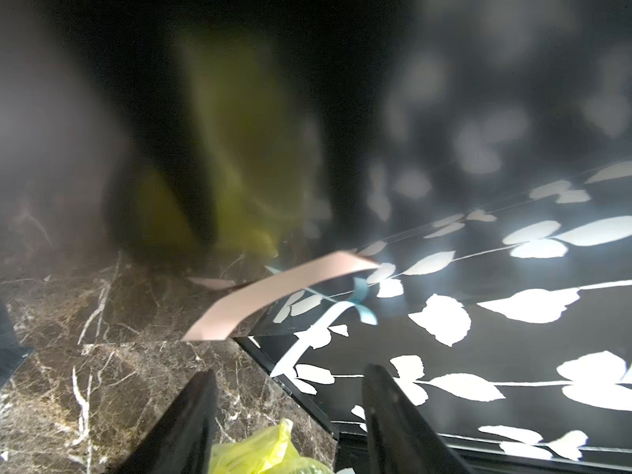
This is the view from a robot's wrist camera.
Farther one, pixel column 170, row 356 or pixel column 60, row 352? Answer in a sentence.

Between pixel column 170, row 356 and pixel column 60, row 352, the object deeper in the scene is pixel column 170, row 356.

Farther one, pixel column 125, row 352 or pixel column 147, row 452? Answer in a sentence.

Between pixel column 125, row 352 and pixel column 147, row 452, the object deeper in the scene is pixel column 125, row 352.

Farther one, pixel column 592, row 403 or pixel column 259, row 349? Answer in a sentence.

Between pixel column 592, row 403 and pixel column 259, row 349, the object deeper in the scene is pixel column 259, row 349.

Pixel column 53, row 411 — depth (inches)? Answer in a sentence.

The range from the camera to pixel column 53, row 411 is 11.0 inches.

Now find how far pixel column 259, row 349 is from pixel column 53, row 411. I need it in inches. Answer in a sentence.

The distance of pixel column 53, row 411 from pixel column 259, row 349 is about 14.7 inches.

